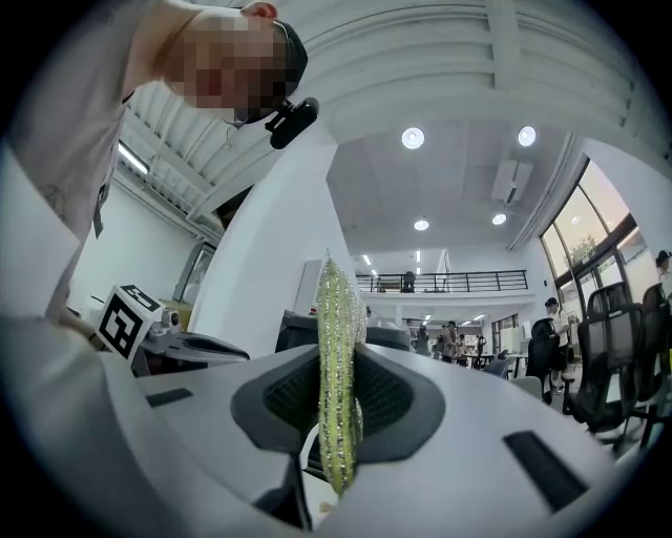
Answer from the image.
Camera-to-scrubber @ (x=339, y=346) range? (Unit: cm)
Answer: 8.2 centimeters
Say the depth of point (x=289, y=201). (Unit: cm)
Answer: 64.3 centimeters
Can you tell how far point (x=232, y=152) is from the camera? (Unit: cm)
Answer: 142.7 centimeters
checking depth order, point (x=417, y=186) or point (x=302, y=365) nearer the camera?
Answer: Point (x=302, y=365)
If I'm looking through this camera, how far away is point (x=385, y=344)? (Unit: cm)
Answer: 50.0 centimeters
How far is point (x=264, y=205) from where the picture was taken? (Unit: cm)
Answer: 57.0 centimeters
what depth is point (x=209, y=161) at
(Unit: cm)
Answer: 151.5 centimeters
